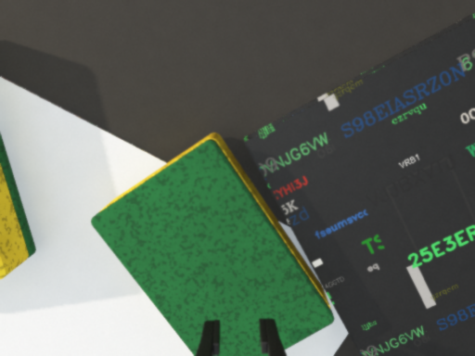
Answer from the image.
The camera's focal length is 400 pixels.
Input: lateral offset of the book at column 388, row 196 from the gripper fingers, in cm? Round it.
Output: right: 7 cm
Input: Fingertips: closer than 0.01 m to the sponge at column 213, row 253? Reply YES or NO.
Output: NO
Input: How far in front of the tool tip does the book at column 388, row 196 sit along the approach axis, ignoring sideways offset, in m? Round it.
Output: 0.03 m
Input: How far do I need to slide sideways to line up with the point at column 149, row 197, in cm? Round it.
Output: left: 4 cm
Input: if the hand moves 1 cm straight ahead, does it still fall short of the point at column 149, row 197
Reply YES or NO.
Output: YES
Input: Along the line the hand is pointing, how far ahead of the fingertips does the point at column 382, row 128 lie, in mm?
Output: 34 mm
